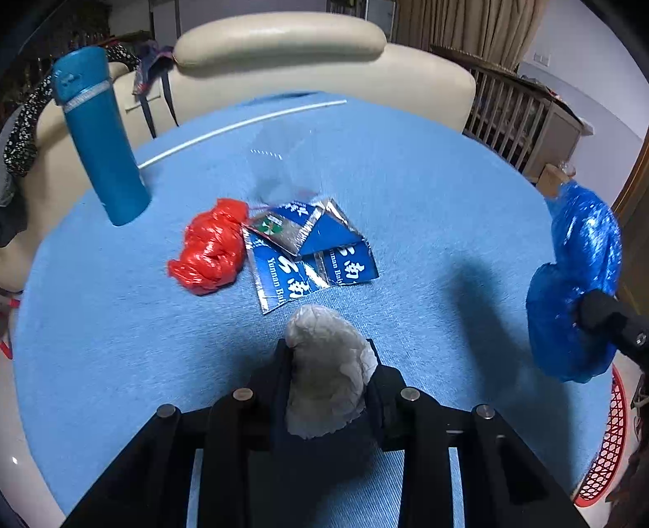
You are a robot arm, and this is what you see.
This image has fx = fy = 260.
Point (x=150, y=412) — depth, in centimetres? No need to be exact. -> I'd say 12 cm.
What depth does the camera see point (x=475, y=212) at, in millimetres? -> It's about 273 mm away.
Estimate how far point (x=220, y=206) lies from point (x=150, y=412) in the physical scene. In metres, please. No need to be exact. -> Just about 0.16 m.
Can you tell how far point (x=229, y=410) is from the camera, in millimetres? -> Roughly 65 mm.
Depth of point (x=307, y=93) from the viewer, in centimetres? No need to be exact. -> I'd estimate 55 cm.
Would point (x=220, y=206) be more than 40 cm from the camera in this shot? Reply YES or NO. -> NO
